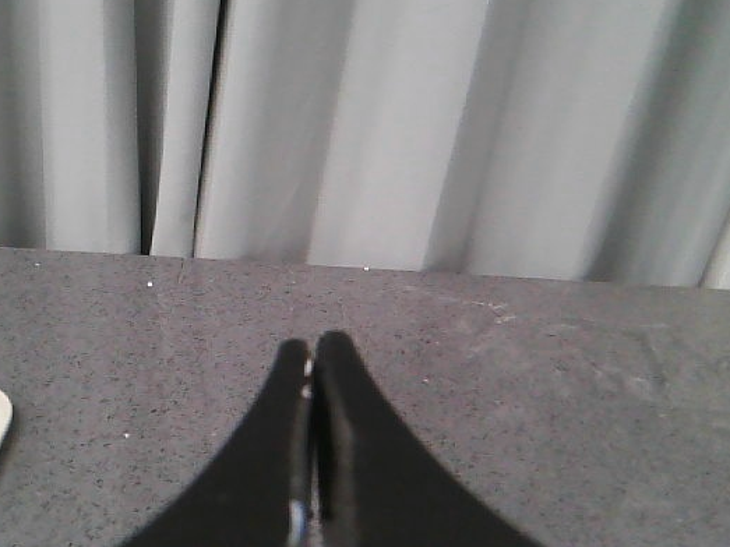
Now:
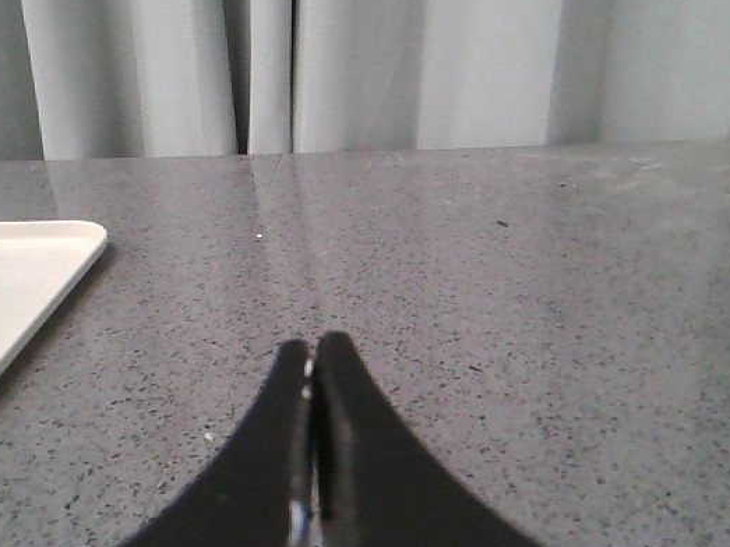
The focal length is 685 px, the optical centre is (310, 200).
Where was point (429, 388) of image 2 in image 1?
out of view
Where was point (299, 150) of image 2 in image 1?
[200, 255]
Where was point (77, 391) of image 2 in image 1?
out of view
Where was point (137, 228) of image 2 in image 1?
[38, 377]
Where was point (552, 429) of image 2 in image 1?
out of view
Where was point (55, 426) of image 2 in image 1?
out of view
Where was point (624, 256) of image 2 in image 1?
[464, 457]
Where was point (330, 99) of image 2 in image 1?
[234, 214]
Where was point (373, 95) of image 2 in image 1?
[275, 209]
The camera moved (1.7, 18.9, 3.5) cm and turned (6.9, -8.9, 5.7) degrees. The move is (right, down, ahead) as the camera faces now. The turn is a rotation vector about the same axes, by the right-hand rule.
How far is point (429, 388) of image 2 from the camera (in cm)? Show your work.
Match in image 1: out of view, so can't triangulate
Depth by eye: about 29.0 cm
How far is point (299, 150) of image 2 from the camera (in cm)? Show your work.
Match in image 1: (200, 255)
Lens distortion: small
Corrected for the turn = (200, 255) rotated by (-6.9, 8.9, -5.7) degrees = (316, 344)
Parallax in y = 344 - 150 = 194 px
Pixels from centre = 344 - 200 = 144 px
Depth = (focal length * move down - pixels from centre * move ahead) / parallax = (685 * 18.9 - 144 * 3.5) / 194 = (12946.5 - 504) / 194 = 12442.5 / 194 = 64.1 cm
